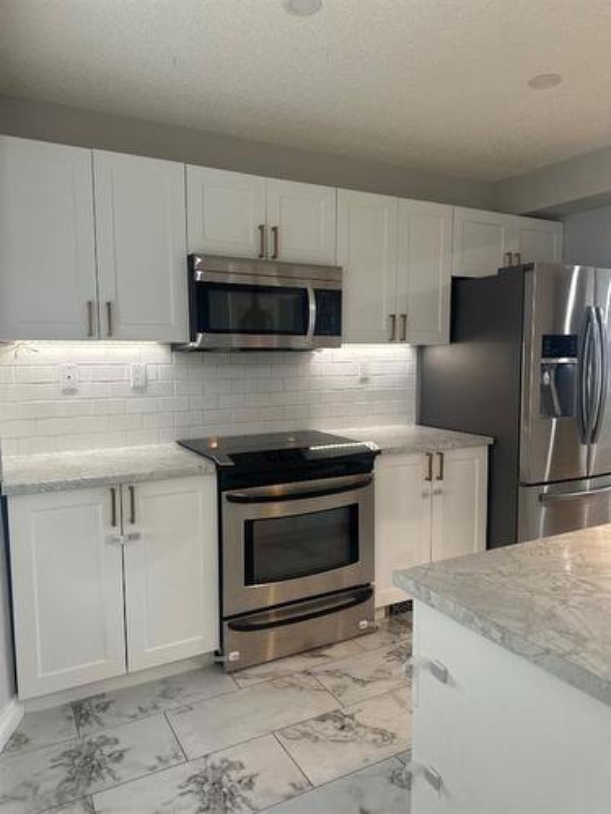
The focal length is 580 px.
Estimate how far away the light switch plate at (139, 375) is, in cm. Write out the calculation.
Endpoints: (138, 363), (138, 391)
Physical span: about 14.2 cm
Span in the image = 391 - 363 = 28 px
Distance = focal length * physical span / span in the image = 580 * 14.2 / 28 = 294.1 cm
